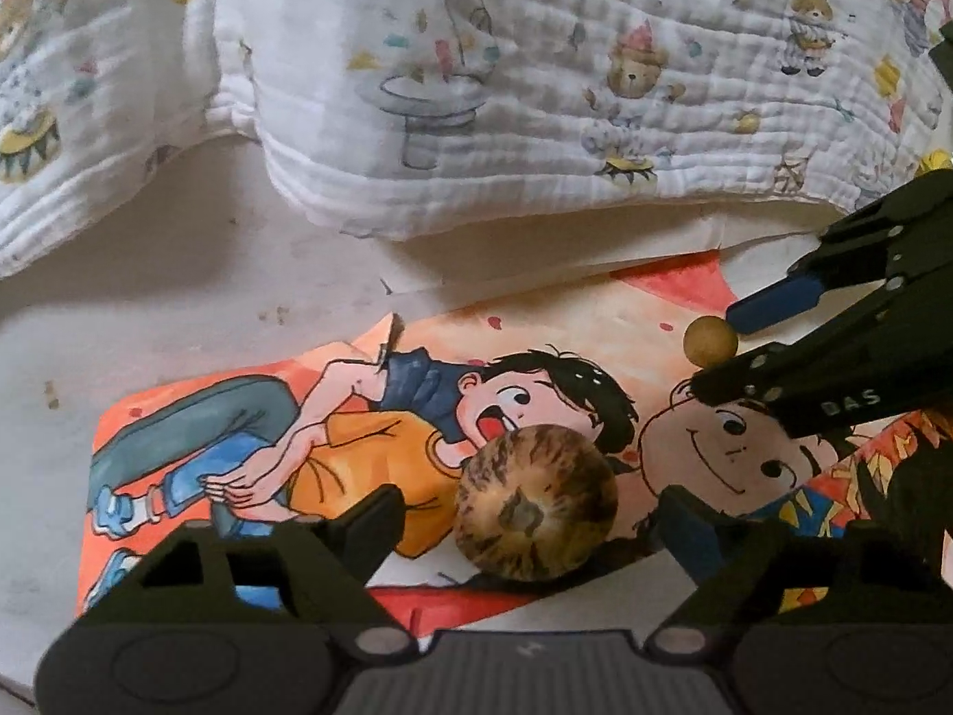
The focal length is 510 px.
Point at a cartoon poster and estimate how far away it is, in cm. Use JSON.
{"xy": [254, 415], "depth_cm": 20.8}
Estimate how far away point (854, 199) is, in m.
0.28
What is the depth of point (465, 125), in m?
0.14
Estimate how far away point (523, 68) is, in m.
0.15
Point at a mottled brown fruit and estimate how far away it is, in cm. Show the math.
Location: (536, 501)
Edge pixels: (455, 497), (617, 509)
Size in pixels = √((617 - 455)² + (509 - 497)²) = 162 px
Real size ≈ 5.0 cm
Distance = focal length · real size / size in pixels = 510 · 5.0 / 162 = 15.7 cm
